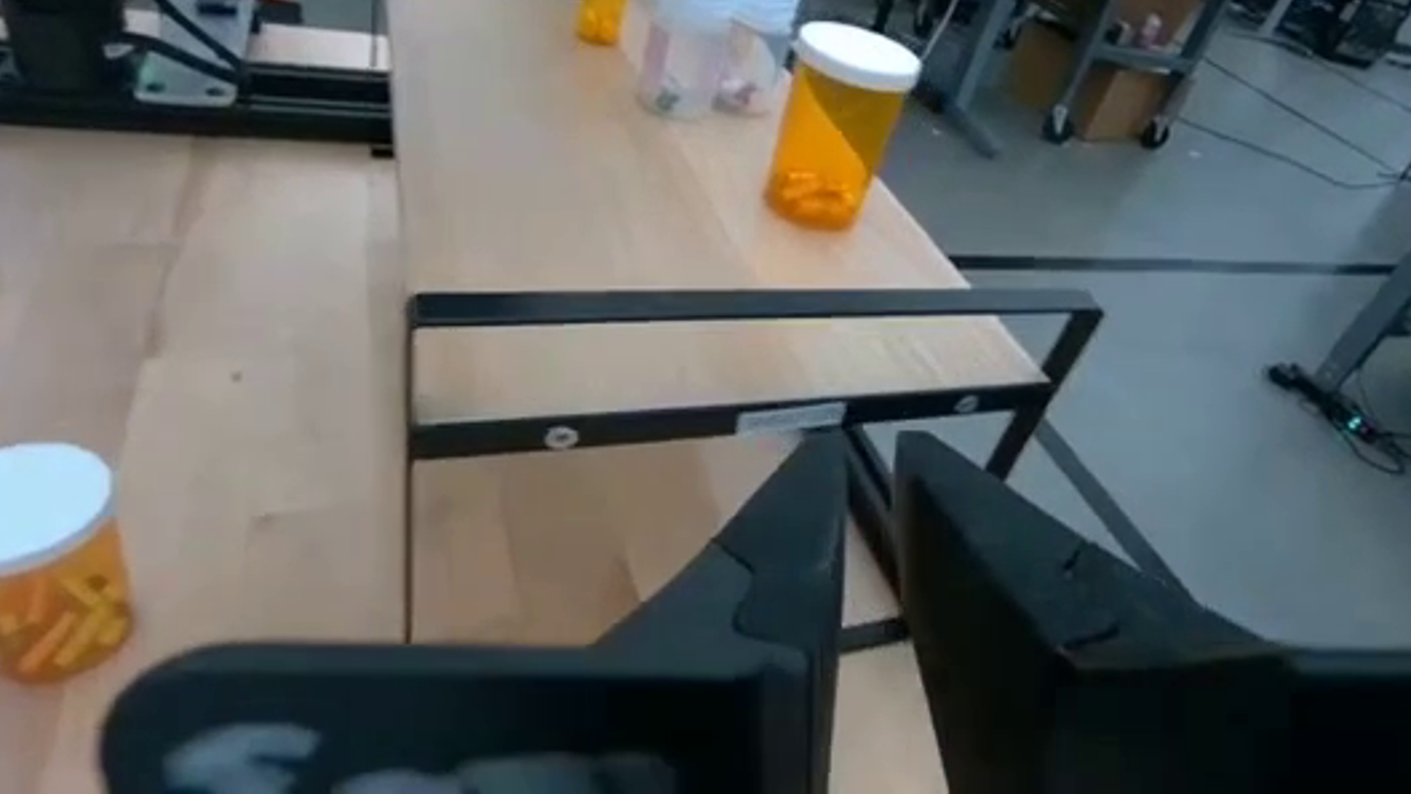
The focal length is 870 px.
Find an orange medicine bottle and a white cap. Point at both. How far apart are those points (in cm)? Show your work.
Orange medicine bottle: pixel (859, 70), depth: about 29.4 cm
White cap: pixel (14, 509), depth: about 24.7 cm
Difference across the image: about 28.4 cm
Depth difference = 29.4 - 24.7 = 4.7 cm
Distance = sqrt(difference across the image^2 + depth difference^2) = sqrt(28.4^2 + 4.7^2) = 28.8 cm
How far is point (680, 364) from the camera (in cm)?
24.8
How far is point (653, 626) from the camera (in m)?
0.060
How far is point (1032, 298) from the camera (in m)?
0.273
